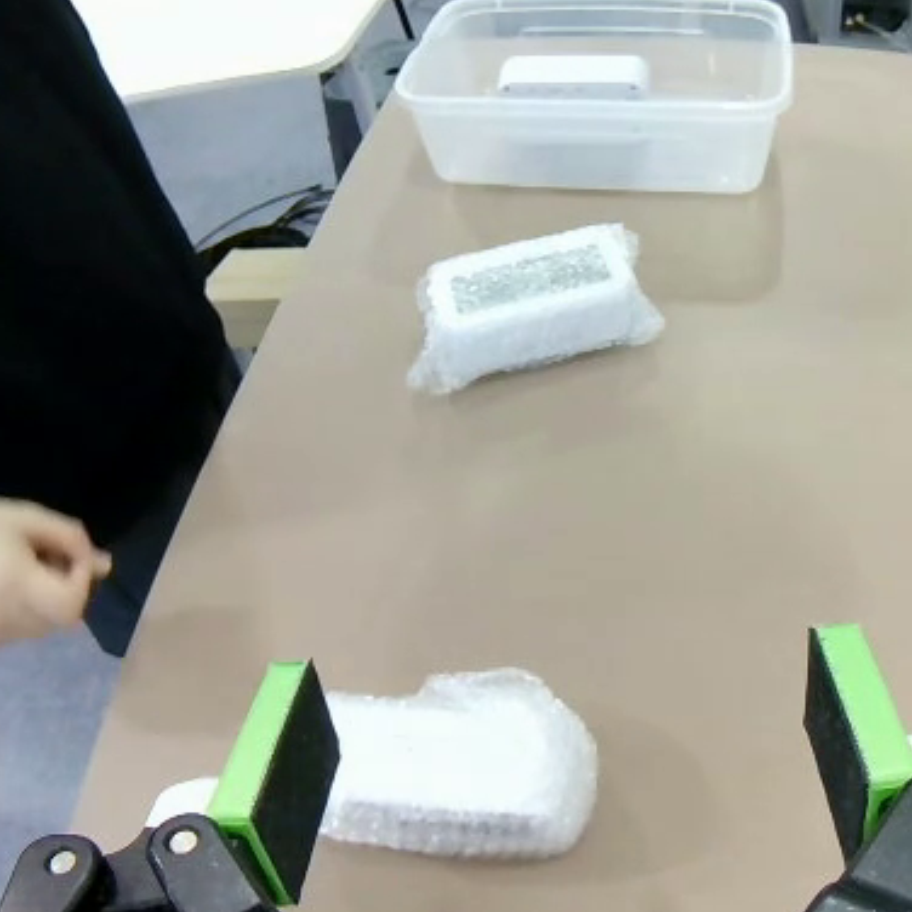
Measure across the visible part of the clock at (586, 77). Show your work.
Physical span ≈ 13.1 cm
Opposite edges: (500, 77), (648, 77)
Apparent span = 648 - 500 = 148 px
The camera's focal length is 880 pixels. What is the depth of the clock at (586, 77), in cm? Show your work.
Depth = focal length * physical span / apparent span = 880 * 13.1 / 148 = 77.9 cm
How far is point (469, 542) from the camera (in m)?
0.541
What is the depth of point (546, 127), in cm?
68.8
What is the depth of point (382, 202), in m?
0.766
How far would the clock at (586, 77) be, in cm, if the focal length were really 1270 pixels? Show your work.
Depth = focal length * physical span / apparent span = 1270 * 13.1 / 148 = 112.4 cm
